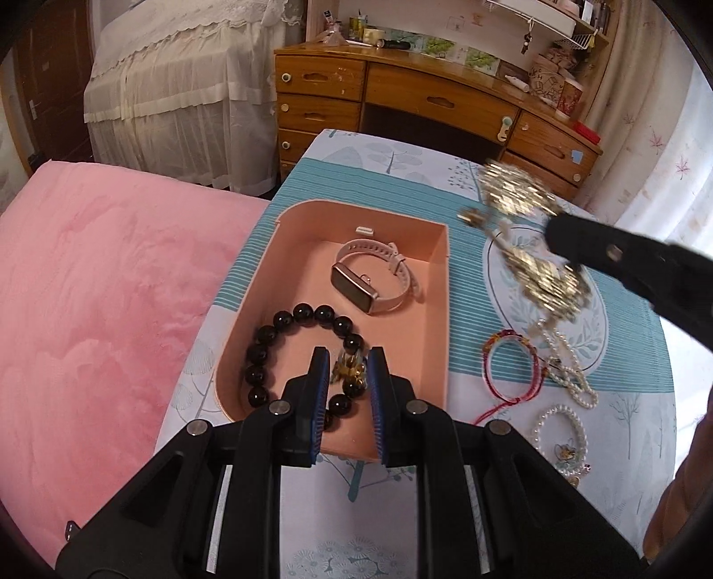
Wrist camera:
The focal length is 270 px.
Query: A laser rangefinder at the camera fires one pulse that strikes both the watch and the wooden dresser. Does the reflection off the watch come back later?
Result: no
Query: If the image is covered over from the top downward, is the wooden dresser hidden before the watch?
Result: yes
